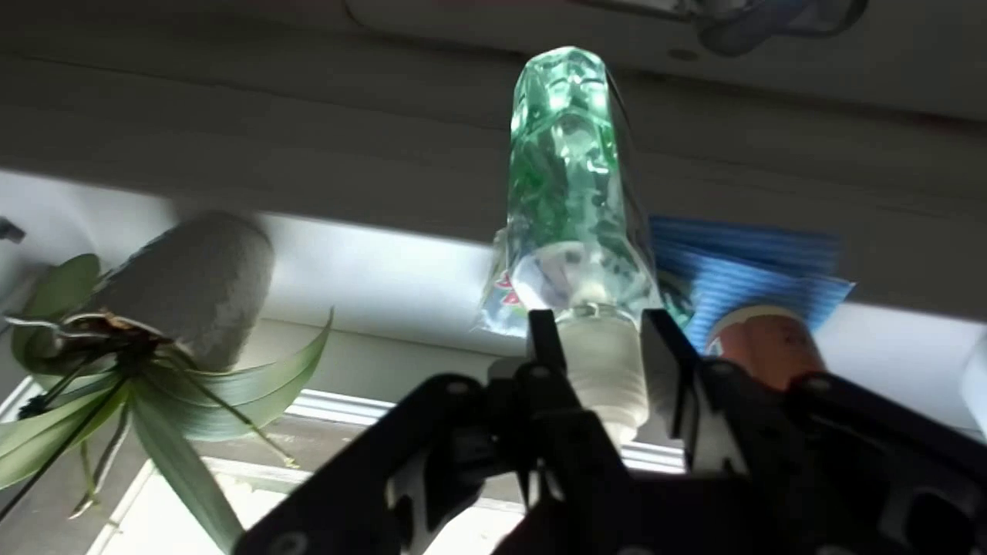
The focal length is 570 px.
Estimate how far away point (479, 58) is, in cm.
52.3
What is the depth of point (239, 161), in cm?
40.1
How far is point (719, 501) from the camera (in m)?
0.09
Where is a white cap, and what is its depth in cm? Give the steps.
Location: (601, 341)
Edges: (595, 316), (622, 443)
Size in pixels = √((622 − 595)² + (443 − 316)²) = 130 px
Actual size ≈ 3.8 cm
Distance from the camera = focal length × actual size / size in pixels = 570 × 3.8 / 130 = 16.7 cm
